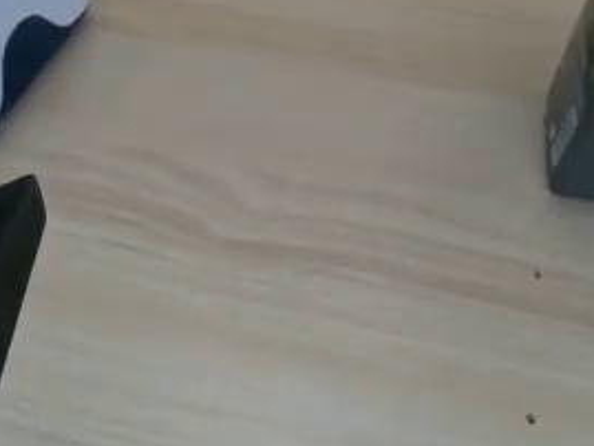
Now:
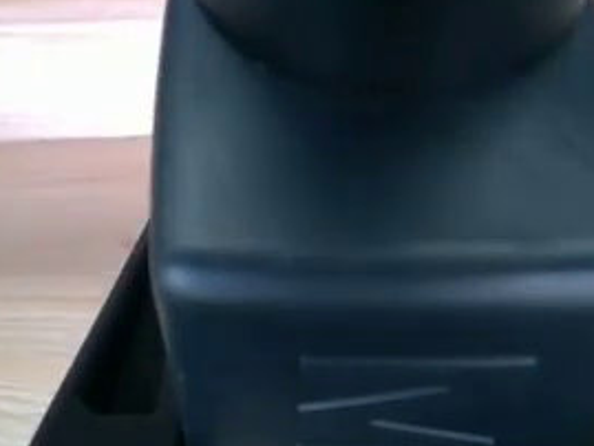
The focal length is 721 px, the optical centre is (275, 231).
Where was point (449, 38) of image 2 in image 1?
on the gripper
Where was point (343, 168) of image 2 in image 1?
moved
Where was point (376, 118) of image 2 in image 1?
moved
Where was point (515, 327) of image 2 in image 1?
on the gripper
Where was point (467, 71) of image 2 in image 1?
on the gripper
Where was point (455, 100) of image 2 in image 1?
moved
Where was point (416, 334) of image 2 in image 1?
on the gripper
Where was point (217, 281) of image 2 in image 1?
moved
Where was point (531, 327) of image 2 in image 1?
on the gripper
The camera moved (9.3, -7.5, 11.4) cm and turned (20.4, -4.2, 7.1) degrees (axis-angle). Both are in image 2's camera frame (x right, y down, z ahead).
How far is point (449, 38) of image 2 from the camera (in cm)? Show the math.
Match in image 1: it moves with the camera, so can't triangulate
Depth ≈ 5.4 cm
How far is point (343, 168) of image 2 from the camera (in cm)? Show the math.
Match in image 1: it moved, so can't triangulate
Depth ≈ 5.5 cm
